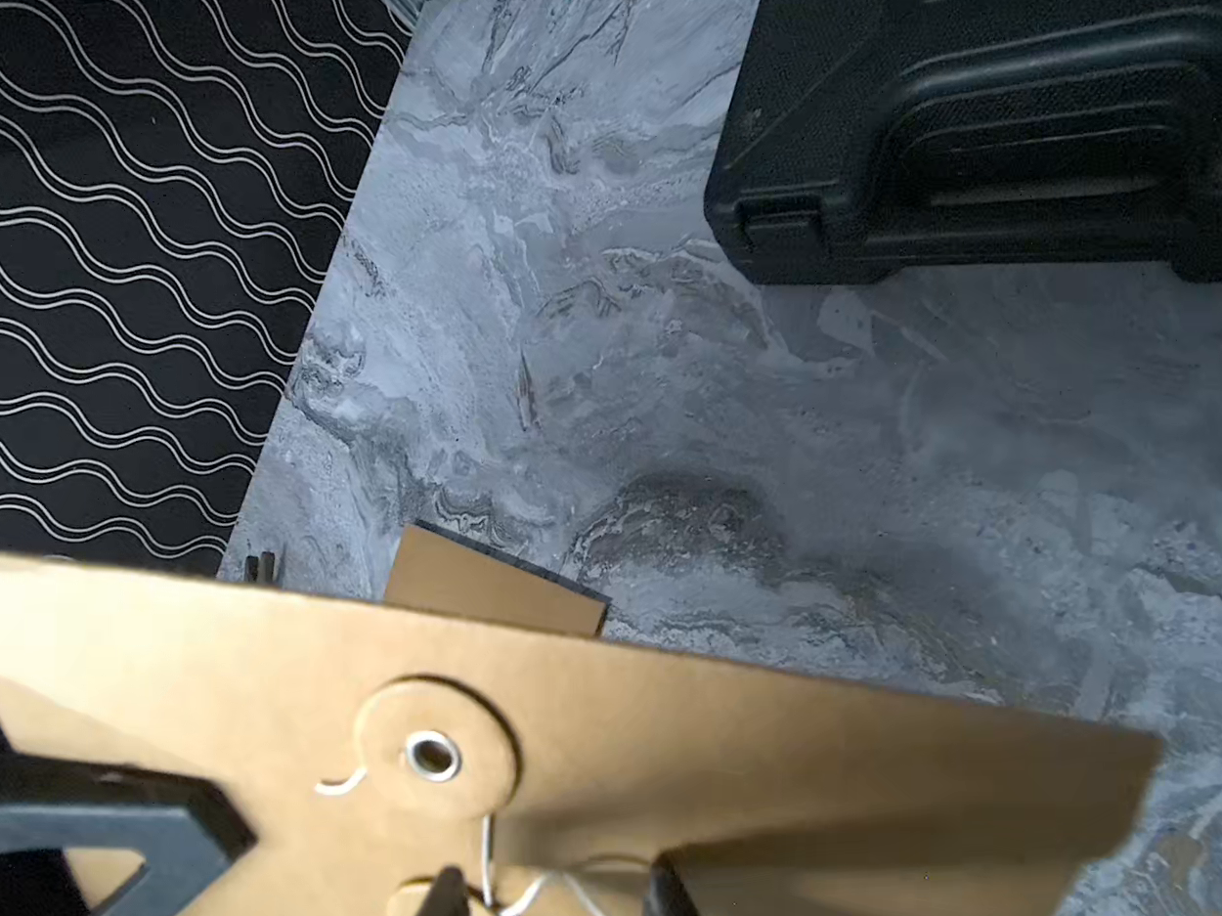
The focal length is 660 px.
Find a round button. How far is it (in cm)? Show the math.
Position in the image: (433, 741)
Endpoints: (355, 725), (518, 771)
Apparent span = √((518 - 355)² + (771 - 725)²) = 169 px
Real span ≈ 2.3 cm
Distance = focal length × real span / apparent span = 660 × 2.3 / 169 = 9.0 cm
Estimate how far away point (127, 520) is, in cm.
60.1
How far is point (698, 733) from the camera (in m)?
0.08
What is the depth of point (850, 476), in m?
0.29
